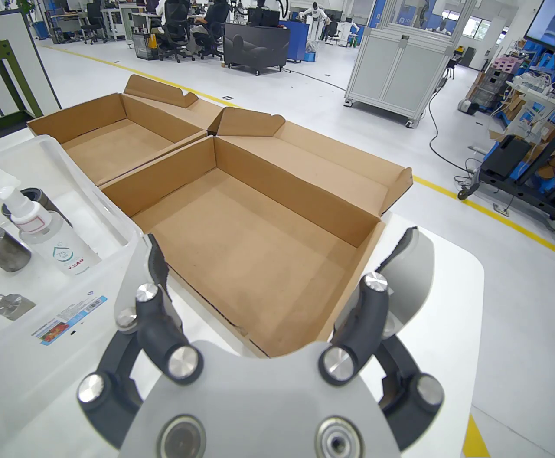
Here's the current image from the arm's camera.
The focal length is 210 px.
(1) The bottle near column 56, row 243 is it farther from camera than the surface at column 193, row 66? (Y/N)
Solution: N.
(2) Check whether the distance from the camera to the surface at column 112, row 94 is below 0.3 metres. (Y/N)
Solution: N.
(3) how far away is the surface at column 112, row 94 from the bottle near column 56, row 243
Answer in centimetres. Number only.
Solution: 46.9
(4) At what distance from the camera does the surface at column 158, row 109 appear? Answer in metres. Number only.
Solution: 0.453
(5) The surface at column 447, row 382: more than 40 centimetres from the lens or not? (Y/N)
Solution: N.
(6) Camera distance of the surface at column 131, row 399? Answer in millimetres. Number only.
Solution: 67
